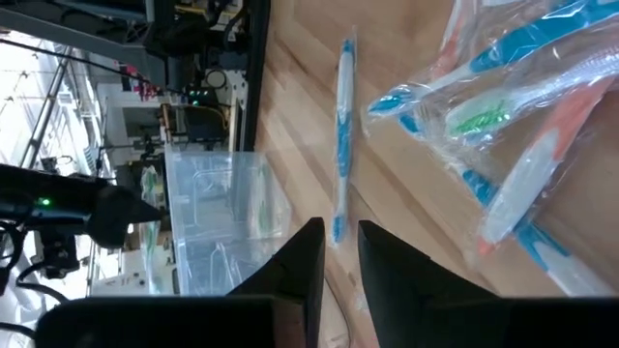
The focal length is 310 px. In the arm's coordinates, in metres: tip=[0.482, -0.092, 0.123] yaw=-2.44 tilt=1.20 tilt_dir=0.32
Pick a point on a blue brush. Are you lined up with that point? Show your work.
Blue brush: at (340, 135)
Spot straight below the gripper: (510, 218)
Offset right in the image ≈ -0.151 m
Offset up in the image ≈ 0.057 m
Image right, in the arm's axes = (cos(yaw), sin(yaw)) = (cos(-2.44), sin(-2.44)) = (-0.764, -0.645)
Image up, in the arm's axes = (-sin(yaw), cos(yaw)) = (0.645, -0.764)
Move = offset right × image right + offset up × image up = -0.151 × (-0.764, -0.645) + 0.057 × (0.645, -0.764) = (0.152, 0.054) m
Goal = tip + move = (0.482, -0.092) + (0.152, 0.054) = (0.634, -0.038) m
Distance to move = √(0.152² + 0.054²) = 0.161 m
Lined up (within 0.02 m)? 0.161 ≥ 0.02, so no
